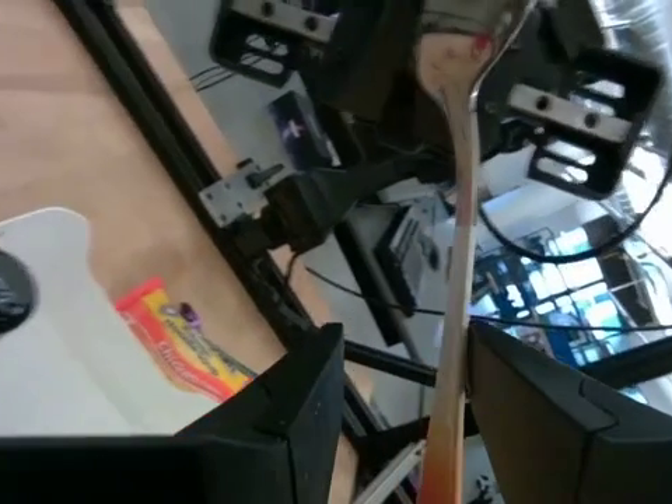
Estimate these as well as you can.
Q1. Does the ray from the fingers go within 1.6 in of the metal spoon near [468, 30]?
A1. no

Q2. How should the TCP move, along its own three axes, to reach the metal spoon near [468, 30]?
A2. right 0.9 in, up 2.9 in, forward 2.2 in

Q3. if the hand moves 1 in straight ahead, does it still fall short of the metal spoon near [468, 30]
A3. yes

